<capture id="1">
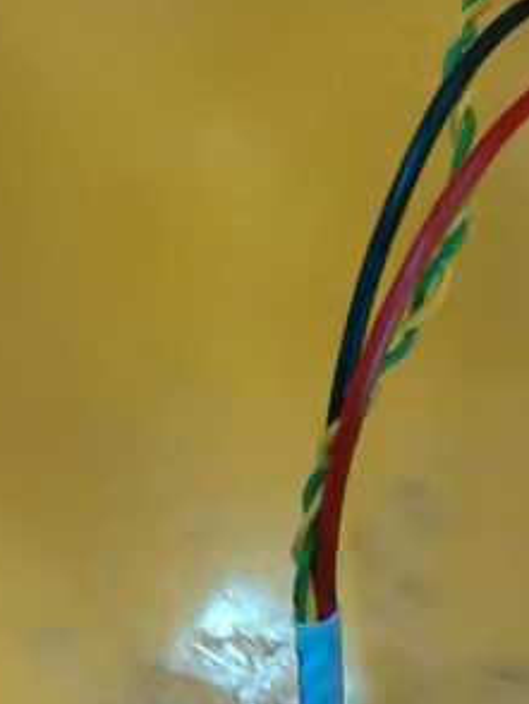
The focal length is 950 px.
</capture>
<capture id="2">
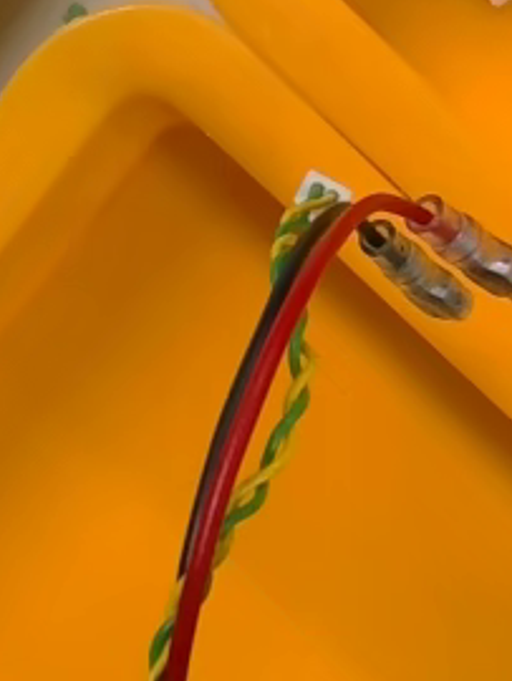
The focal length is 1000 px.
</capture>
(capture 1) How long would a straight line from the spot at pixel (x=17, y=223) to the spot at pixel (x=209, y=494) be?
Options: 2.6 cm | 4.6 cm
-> 4.6 cm
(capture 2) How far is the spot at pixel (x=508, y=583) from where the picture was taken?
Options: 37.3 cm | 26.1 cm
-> 26.1 cm
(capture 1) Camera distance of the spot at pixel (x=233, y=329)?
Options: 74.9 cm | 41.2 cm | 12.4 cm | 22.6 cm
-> 12.4 cm
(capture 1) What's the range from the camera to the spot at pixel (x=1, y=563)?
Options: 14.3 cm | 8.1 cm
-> 14.3 cm
